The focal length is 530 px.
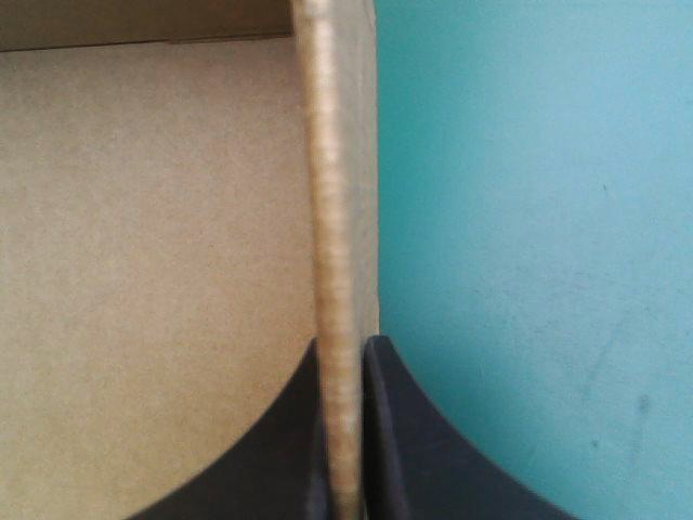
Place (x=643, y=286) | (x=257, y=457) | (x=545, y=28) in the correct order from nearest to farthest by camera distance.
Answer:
(x=257, y=457)
(x=643, y=286)
(x=545, y=28)

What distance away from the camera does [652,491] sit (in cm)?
31.0

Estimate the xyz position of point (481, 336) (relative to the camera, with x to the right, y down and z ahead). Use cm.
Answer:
(9.5, 7.1, 37.3)

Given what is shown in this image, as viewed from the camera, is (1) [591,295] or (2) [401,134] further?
(2) [401,134]

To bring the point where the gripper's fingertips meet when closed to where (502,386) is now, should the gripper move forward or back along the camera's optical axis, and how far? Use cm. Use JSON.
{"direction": "forward", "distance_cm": 23.5}

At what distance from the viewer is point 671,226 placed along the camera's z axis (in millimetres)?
360

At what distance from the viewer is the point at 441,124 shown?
448mm

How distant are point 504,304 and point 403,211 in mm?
108

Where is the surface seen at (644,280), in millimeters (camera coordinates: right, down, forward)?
(196, 30, 353)

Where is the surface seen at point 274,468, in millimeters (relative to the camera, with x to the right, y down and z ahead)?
(-9, 30, 70)

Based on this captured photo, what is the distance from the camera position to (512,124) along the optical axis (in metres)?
0.42

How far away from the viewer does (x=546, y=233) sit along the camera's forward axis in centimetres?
38.5

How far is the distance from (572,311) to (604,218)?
0.07 metres

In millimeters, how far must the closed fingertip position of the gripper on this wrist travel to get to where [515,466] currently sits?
264

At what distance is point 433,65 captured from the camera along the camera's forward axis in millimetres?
472

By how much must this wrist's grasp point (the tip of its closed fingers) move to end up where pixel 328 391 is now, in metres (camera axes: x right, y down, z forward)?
(-0.004, -0.007, -0.036)

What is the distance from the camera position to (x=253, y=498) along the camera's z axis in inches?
2.45

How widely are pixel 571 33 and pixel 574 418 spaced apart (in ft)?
0.98

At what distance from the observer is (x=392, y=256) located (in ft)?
1.37

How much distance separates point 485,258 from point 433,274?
40 millimetres

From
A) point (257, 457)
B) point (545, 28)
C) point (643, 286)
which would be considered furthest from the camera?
point (545, 28)

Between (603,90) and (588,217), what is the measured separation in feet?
0.34

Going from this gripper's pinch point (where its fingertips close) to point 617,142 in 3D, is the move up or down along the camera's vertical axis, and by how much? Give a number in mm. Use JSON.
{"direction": "up", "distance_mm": 99}

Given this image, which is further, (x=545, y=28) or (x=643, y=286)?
(x=545, y=28)

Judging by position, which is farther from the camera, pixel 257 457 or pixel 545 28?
pixel 545 28

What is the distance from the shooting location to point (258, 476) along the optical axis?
0.07 meters

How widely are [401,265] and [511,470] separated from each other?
15.7cm
